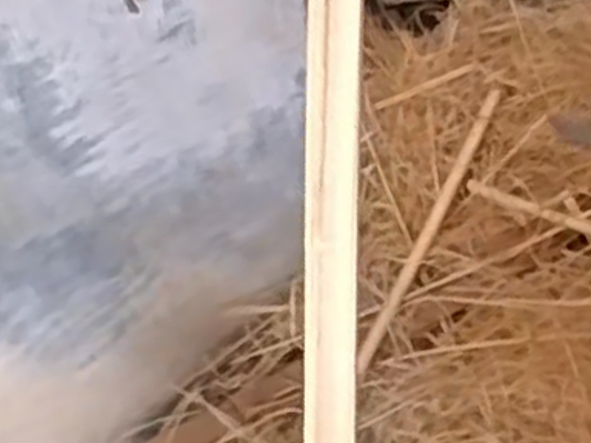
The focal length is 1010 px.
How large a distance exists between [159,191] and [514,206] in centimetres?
43.2

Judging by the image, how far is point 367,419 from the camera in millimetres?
1012

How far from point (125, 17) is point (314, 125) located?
45.2cm

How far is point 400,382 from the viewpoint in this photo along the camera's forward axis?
103.2 centimetres

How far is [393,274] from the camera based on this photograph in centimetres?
111.8

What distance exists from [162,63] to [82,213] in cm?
14.1

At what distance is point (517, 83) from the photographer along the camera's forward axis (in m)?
1.225

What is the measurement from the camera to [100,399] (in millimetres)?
996

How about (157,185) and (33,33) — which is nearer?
(33,33)

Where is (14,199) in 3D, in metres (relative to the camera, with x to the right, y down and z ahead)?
(-0.216, -0.017, 0.813)

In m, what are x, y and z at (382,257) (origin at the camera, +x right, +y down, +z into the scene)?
(0.096, 0.040, 1.112)

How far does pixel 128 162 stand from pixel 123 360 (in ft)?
0.747

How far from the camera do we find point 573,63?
4.051ft

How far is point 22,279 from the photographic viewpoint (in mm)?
865

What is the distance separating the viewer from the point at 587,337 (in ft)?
3.334

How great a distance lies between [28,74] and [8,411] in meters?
0.320

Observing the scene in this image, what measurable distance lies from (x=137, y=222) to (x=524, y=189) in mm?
463

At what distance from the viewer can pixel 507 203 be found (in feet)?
3.766

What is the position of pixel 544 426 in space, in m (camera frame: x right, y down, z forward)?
(0.239, 0.198, 0.955)
